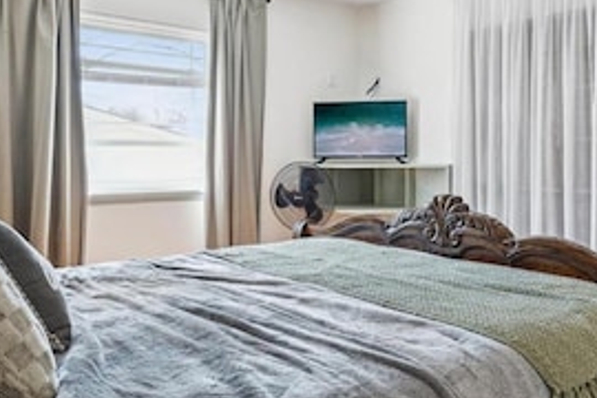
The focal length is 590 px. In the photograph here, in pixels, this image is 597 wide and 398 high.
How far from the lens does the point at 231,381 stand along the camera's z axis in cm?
115

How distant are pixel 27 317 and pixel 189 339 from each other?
1.26 ft

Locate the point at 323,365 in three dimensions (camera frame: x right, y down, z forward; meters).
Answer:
(0.06, 0.33, 1.19)

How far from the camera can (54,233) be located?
12.5ft

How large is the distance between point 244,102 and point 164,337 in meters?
3.20

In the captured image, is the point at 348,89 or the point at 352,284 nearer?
the point at 352,284

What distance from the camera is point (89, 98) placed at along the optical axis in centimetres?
412

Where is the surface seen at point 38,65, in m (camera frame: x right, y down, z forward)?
(-1.47, -0.80, 3.73)

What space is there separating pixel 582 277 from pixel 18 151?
3.23 metres

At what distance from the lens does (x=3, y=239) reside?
60.3 inches

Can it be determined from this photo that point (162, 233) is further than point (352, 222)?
Yes

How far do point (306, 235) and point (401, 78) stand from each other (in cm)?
207

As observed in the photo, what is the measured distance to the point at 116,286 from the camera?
2.06 m

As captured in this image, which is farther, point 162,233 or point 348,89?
point 348,89

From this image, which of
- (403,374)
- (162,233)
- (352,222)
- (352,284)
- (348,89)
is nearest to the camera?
(403,374)

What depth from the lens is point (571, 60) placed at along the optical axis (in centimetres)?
332

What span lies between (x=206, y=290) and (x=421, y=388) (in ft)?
3.20

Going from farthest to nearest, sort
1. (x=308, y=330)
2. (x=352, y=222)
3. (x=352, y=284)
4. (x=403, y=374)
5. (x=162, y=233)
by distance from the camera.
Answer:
(x=162, y=233) > (x=352, y=222) > (x=352, y=284) > (x=308, y=330) > (x=403, y=374)

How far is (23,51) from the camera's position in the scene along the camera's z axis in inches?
147

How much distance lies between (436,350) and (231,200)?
332cm

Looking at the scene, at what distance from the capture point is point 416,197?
4.71m

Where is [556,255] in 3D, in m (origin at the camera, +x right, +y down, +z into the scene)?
(0.87, 0.19, 1.87)

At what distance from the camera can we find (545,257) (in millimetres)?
1907
